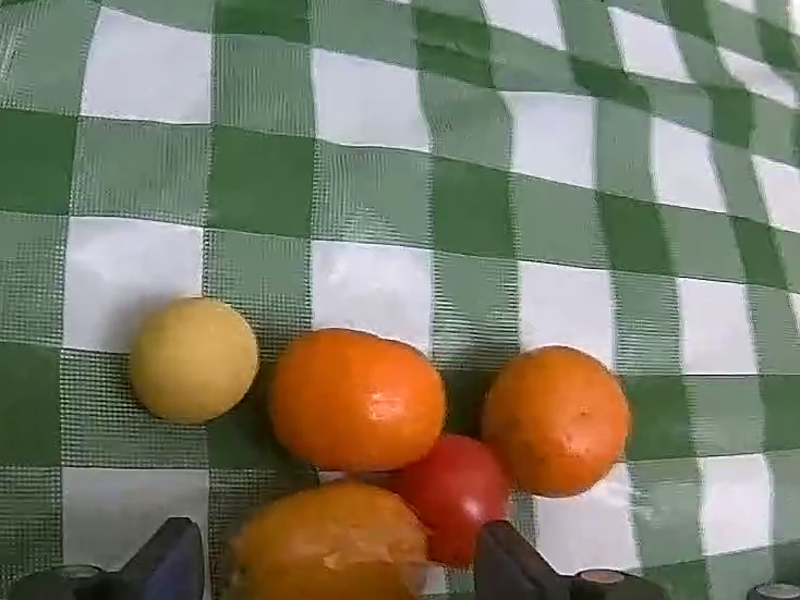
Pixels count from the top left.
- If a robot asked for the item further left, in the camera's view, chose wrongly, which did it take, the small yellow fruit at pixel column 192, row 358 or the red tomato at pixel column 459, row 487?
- the red tomato
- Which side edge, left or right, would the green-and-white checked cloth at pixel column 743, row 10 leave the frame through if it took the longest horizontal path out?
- left
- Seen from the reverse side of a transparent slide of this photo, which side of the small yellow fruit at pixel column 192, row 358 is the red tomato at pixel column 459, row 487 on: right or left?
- left
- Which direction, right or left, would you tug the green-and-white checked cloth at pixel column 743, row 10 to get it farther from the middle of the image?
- right
